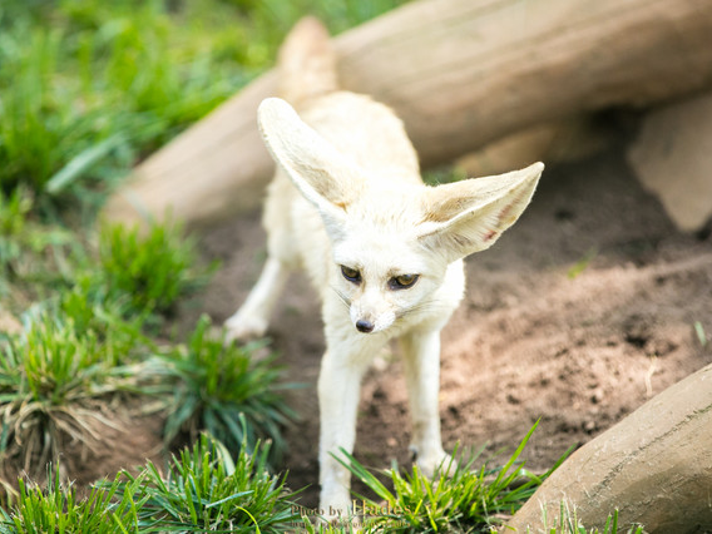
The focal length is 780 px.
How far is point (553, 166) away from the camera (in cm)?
531

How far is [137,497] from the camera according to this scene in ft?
10.4

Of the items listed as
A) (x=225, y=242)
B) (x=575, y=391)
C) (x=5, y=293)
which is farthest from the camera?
(x=225, y=242)

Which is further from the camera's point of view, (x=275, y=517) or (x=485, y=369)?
(x=485, y=369)

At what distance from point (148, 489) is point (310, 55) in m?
2.72

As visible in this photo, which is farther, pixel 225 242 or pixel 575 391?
pixel 225 242

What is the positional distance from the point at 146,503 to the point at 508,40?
3166mm

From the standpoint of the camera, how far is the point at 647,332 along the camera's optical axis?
3644 mm

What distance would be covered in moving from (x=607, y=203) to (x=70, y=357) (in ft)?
10.8

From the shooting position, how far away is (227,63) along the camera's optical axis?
6377 millimetres

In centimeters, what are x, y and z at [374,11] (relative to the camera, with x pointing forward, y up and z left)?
(588, 191, -14)

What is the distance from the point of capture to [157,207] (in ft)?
17.4

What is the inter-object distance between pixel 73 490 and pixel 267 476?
0.74 m

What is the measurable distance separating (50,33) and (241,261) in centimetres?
262

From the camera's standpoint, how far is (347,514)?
3207 mm

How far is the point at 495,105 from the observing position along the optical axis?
15.5 ft

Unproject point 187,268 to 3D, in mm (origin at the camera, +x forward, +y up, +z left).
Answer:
(4986, -12, 1074)

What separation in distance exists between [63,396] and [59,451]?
0.84 ft

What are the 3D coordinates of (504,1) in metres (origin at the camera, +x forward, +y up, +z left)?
(4.54, 1.54, -0.86)

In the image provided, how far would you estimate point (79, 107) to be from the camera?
18.5ft

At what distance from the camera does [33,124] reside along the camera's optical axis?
495cm

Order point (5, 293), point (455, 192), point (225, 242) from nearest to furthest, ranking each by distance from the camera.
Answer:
point (455, 192), point (5, 293), point (225, 242)

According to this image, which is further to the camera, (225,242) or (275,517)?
(225,242)
